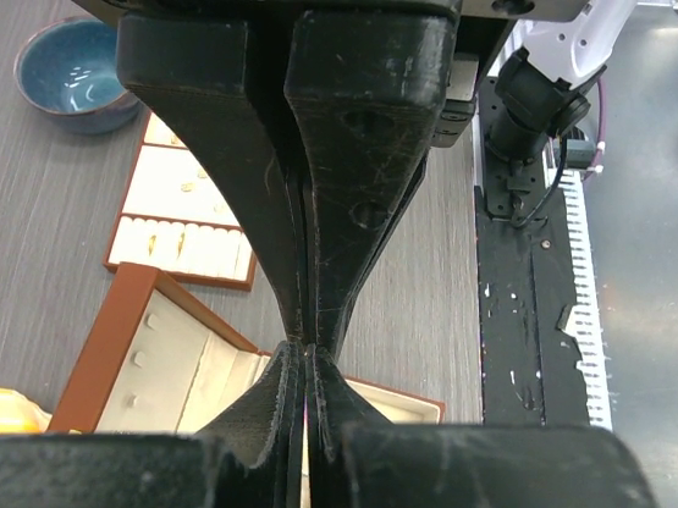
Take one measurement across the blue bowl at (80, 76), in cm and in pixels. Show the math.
Physical span ~ 13.4 cm
Edges: (53, 25), (95, 134)
Span in pixels = sqrt((95 - 53)**2 + (134 - 25)**2) = 117 px
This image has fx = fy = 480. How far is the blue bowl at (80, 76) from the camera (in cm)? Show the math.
Distance = focal length * physical span / span in pixels = 480 * 13.4 / 117 = 55.0 cm
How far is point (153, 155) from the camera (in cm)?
54.0
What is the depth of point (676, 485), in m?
0.46
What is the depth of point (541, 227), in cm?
54.2
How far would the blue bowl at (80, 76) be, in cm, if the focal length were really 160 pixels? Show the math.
Distance = focal length * physical span / span in pixels = 160 * 13.4 / 117 = 18.3 cm
